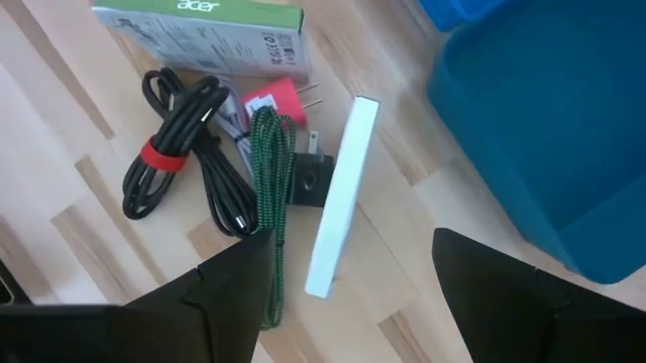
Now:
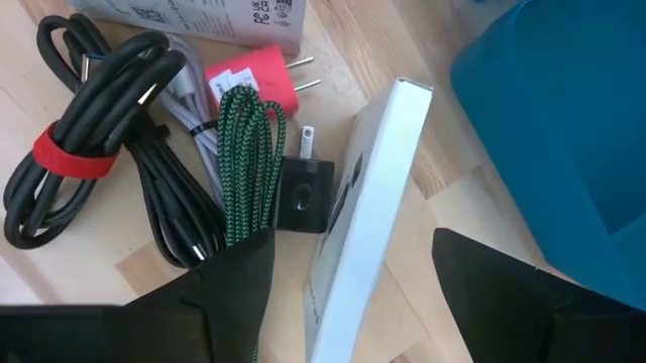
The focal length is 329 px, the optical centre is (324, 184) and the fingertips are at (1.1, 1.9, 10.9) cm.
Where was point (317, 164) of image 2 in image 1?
[322, 158]
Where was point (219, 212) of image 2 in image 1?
[253, 193]
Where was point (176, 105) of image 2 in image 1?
[224, 121]
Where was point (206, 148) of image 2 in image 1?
[244, 150]
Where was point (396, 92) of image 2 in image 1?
[354, 105]
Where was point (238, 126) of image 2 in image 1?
[263, 133]
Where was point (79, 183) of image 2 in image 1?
[164, 175]
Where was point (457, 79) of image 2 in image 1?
[429, 91]
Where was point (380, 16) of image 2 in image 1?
[368, 50]
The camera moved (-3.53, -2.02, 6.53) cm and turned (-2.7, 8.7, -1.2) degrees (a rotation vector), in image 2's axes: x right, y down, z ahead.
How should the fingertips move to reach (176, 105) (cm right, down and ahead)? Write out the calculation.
In image 1: (224, 121)
Lens distortion: small
Without the rotation = (224, 121) rotated by (2.7, -8.7, 1.2) degrees = (167, 98)
Shift in x = 167 − 176 = -9 px, too small to triangulate
Estimated depth ≈ 16.8 cm
Right of the camera = (x − centre x) × depth / focal length = (176 − 324) × 16.8 / 329 = -7.6 cm
Down from the camera = (y − centre y) × depth / focal length = (105 − 184) × 16.8 / 329 = -4.0 cm
Offset = (right, down, depth) − fingertips = (-7.6, -4.0, 16.8) − (1.1, 1.9, 10.9) = (-8.7, -5.9, 5.9) cm
Would the fingertips close on that exact spot? no
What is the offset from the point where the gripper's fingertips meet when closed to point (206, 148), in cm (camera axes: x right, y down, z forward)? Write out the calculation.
In image 1: (244, 150)
Lens distortion: small
Without the rotation = (244, 150) rotated by (2.7, -8.7, 1.2) degrees = (189, 130)
Shift in y = 130 − 148 = -18 px
Pixels from centre = 130 − 184 = -54 px
Depth = (focal length × move down − pixels from centre × move ahead) / shift = (329 × (-2.02) − (-54) × 6.53) / (-18) = (-664.58 − (-352.62)) / (-18) = -311.96 / (-18) = 17.3 cm
Right of the camera = (x − centre x) × depth / focal length = (206 − 324) × 17.3 / 329 = -6.2 cm
Down from the camera = (y − centre y) × depth / focal length = (148 − 184) × 17.3 / 329 = -1.9 cm
Offset = (right, down, depth) − fingertips = (-6.2, -1.9, 17.3) − (1.1, 1.9, 10.9) = (-7.3, -3.8, 6.4) cm
Would the fingertips close on that exact spot? no
